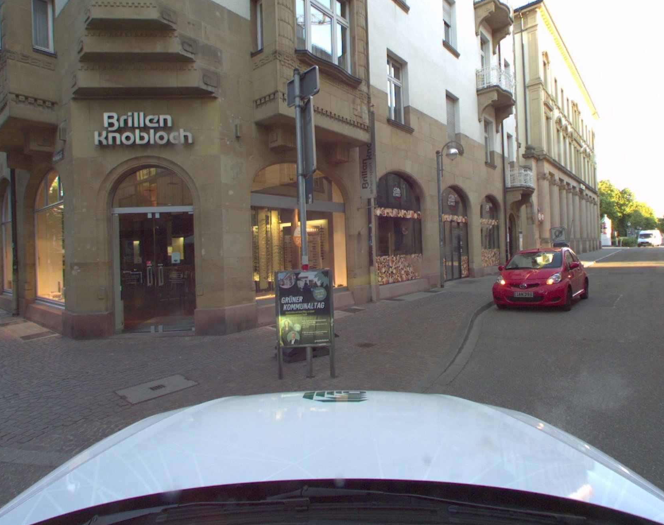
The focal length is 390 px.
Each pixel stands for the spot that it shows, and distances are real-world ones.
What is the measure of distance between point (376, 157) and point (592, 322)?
6395 mm

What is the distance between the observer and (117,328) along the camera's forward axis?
284 inches

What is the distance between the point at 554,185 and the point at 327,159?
26568mm

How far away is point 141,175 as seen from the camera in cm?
821

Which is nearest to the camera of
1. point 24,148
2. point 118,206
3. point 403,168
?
point 118,206

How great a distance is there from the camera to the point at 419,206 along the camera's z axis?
13.1 meters

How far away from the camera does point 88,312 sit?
6.75m

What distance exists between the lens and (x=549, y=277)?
8.73 metres

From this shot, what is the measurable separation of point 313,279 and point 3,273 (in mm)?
12224

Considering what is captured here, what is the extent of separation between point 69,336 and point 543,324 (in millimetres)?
8540

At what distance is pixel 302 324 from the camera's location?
4.75 meters

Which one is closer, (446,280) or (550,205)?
(446,280)

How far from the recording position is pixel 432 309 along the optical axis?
8862 millimetres

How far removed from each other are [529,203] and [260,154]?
23.2m

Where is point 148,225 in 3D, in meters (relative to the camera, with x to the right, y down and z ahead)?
(-11.15, -2.27, 23.29)

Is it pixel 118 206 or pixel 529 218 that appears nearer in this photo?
pixel 118 206

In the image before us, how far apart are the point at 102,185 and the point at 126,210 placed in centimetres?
55

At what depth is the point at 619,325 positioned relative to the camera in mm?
6883

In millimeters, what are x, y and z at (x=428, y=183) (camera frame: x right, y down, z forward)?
(3317, -2665, 13043)

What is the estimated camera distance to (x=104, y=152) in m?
6.70

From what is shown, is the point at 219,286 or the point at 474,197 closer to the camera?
the point at 219,286

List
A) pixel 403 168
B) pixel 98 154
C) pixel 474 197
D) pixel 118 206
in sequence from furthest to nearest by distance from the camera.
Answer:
pixel 474 197
pixel 403 168
pixel 118 206
pixel 98 154

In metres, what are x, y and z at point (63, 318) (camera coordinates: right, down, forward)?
(-4.88, 0.99, 7.03)
